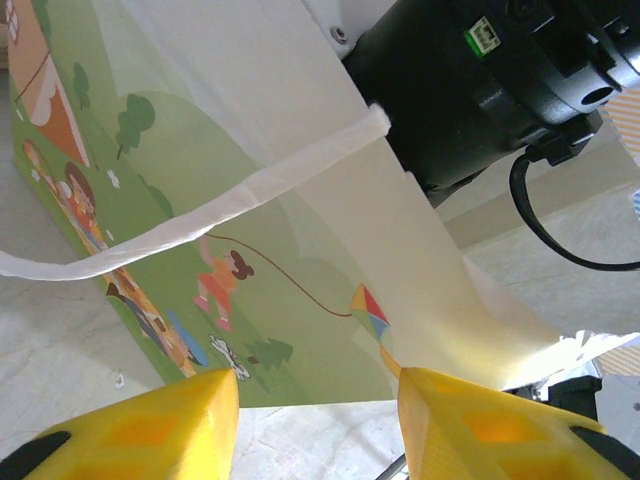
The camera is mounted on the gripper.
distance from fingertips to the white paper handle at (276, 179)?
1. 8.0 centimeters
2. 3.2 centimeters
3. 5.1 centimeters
3
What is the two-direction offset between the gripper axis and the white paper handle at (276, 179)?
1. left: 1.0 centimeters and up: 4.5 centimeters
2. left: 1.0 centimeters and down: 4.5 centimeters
1
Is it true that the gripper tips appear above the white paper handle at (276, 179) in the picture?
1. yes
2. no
2
